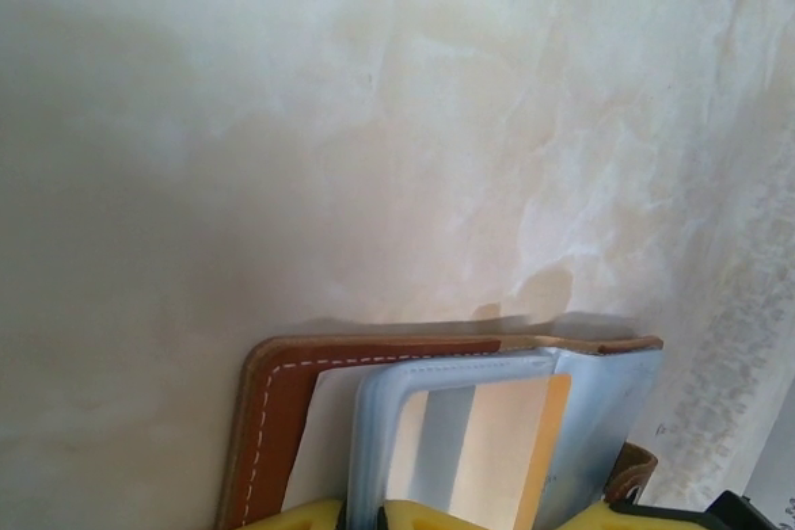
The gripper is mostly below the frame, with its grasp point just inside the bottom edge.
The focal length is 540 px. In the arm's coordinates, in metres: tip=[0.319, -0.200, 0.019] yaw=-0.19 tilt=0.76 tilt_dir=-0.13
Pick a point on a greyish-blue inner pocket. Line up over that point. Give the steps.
Greyish-blue inner pocket: pixel (394, 407)
Spot straight below the gripper: (361, 524)
Gap right in the picture ≈ 0.005 m
Gap up in the picture ≈ 0.023 m
Picture right, in the arm's axes = (cos(yaw), sin(yaw)) = (cos(-0.19), sin(-0.19)) = (0.982, -0.189)
Picture up, in the arm's axes = (-sin(yaw), cos(yaw)) = (0.189, 0.982)
Move = gap right * picture right + gap up * picture up = 0.005 * (0.982, -0.189) + 0.023 * (0.189, 0.982) = (0.009, 0.022) m
Target = tip + move = (0.319, -0.200) + (0.009, 0.022) = (0.328, -0.178) m
Distance to move = sqrt(0.009^2 + 0.022^2) = 0.024 m
Lined up before moving (within 0.02 m)? 0.024 >= 0.02, so no
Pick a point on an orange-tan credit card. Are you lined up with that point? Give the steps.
Orange-tan credit card: pixel (502, 447)
Spot straight below the gripper: (361, 524)
Gap right in the picture ≈ 0.039 m
Gap up in the picture ≈ -0.001 m
Picture right, in the arm's axes = (cos(yaw), sin(yaw)) = (cos(-0.19), sin(-0.19)) = (0.982, -0.189)
Picture up, in the arm's axes = (-sin(yaw), cos(yaw)) = (0.189, 0.982)
Move = gap right * picture right + gap up * picture up = 0.039 * (0.982, -0.189) + (-0.001) * (0.189, 0.982) = (0.038, -0.008) m
Target = tip + move = (0.319, -0.200) + (0.038, -0.008) = (0.357, -0.208) m
Distance to move = sqrt(0.038^2 + (-0.008)^2) = 0.039 m
Lined up (within 0.02 m)? 0.039 >= 0.02, so no
